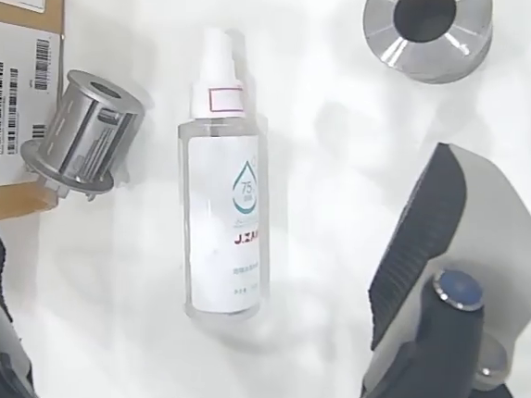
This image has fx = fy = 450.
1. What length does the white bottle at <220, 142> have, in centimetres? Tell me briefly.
13.8cm, roughly.
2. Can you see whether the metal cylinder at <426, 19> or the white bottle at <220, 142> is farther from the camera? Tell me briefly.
the white bottle
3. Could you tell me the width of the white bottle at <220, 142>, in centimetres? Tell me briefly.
It's about 3.7cm across.
